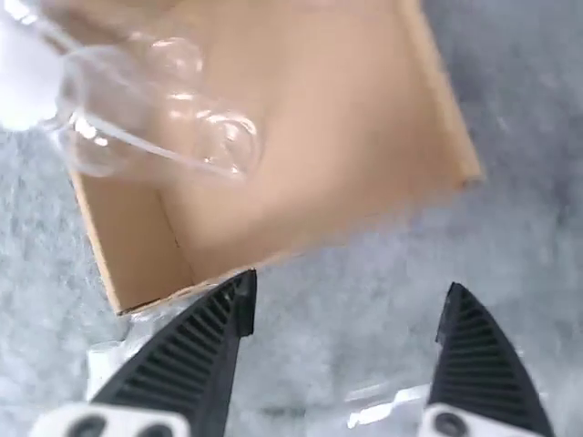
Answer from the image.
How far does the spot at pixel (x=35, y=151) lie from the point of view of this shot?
The depth is 274 mm.
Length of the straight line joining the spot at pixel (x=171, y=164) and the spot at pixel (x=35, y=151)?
The distance is about 114 mm.
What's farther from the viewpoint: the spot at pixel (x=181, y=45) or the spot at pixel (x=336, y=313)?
The spot at pixel (x=181, y=45), it's more distant.
